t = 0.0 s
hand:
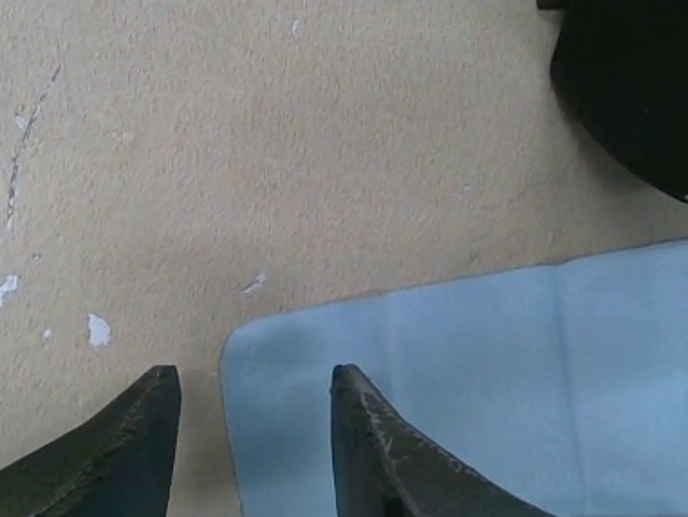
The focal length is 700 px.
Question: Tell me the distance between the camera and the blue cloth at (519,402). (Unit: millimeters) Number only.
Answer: 183

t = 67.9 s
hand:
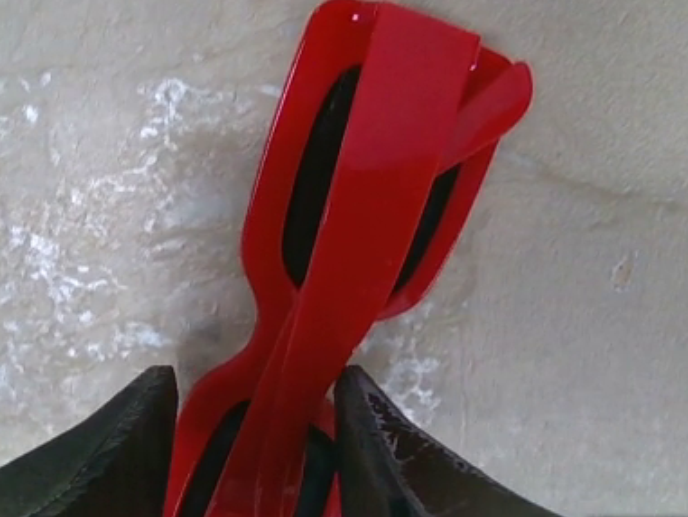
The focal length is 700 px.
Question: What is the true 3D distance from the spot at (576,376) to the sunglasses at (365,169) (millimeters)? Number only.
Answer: 75

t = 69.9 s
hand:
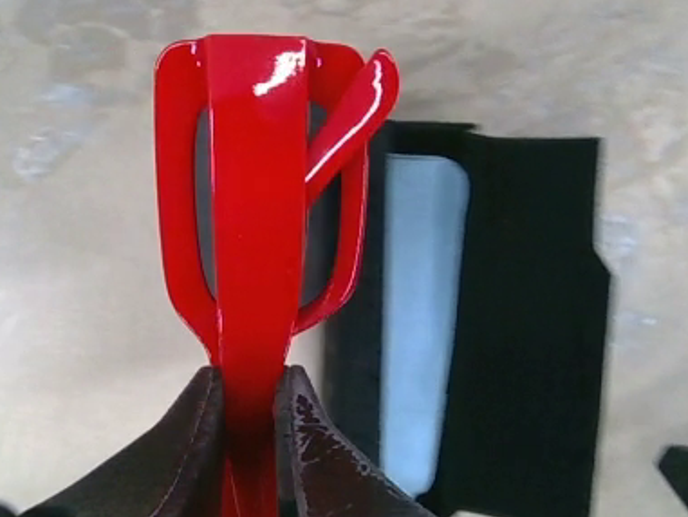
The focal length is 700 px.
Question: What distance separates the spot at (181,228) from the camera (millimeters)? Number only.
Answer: 135

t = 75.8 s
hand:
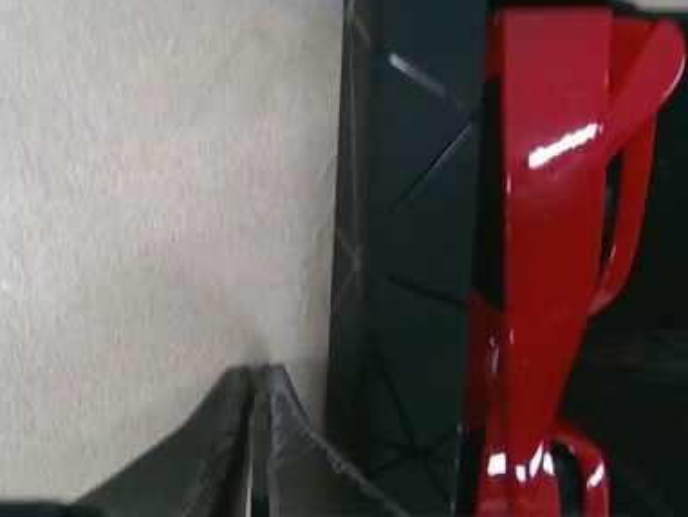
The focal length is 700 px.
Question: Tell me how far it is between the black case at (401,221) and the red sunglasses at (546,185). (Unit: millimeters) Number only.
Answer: 27

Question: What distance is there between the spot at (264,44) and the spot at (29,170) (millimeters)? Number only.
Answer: 53

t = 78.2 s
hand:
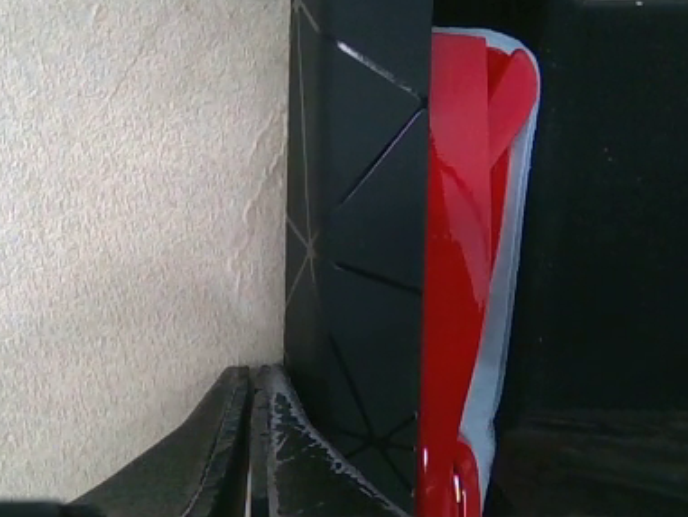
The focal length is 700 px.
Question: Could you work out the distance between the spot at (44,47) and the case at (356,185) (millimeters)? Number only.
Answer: 65

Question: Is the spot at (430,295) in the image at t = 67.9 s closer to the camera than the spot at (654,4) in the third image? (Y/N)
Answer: Y

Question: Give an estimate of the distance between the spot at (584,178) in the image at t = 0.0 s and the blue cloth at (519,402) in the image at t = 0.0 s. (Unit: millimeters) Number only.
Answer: 59

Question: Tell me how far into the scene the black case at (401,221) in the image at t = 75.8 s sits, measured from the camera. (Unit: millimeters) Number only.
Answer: 124

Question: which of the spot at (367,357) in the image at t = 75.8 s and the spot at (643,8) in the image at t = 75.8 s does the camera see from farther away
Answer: spot at (643,8) in the image at t = 75.8 s

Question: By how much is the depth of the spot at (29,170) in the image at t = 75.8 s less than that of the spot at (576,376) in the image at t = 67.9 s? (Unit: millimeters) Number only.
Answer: 32

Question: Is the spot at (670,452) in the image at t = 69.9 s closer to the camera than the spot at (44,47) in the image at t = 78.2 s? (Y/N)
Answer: N

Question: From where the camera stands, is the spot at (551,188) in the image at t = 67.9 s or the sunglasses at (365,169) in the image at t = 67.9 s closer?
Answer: sunglasses at (365,169) in the image at t = 67.9 s

